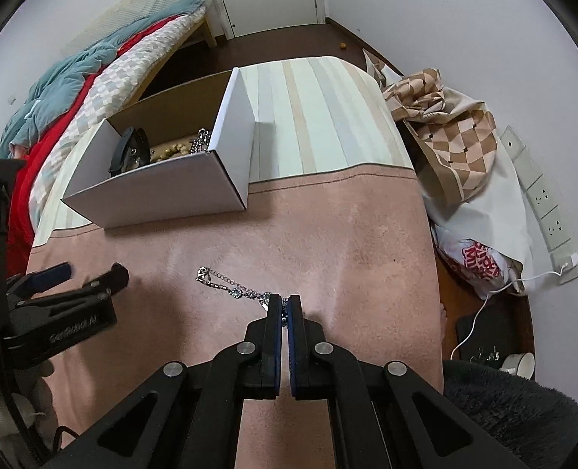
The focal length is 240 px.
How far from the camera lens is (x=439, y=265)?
56.8cm

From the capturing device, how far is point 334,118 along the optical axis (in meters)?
0.227

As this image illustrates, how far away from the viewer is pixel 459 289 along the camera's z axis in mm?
528

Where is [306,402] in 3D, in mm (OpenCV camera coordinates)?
(12, 110, 125)

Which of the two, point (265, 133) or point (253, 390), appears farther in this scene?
point (265, 133)

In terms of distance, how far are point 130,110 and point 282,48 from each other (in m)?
1.639

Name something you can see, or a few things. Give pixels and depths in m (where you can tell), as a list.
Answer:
- silver chain bracelet (225, 284)
- plastic bag (474, 260): 0.417 m
- striped cloth (316, 116): 0.232 m

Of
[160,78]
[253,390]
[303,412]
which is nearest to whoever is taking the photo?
[253,390]

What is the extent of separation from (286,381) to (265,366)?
8.1cm

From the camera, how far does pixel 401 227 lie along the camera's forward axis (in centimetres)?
17.0

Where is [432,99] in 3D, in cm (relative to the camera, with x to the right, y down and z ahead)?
(38.3, -36.3, 46.5)

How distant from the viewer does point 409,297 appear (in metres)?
0.146

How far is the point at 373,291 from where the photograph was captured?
152 millimetres

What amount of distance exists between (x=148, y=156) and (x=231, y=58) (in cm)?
168.4

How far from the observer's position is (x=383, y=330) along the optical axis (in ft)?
0.458

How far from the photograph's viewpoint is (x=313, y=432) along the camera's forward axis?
0.115 m

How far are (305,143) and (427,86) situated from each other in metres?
0.541

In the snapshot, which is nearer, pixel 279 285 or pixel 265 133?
pixel 279 285
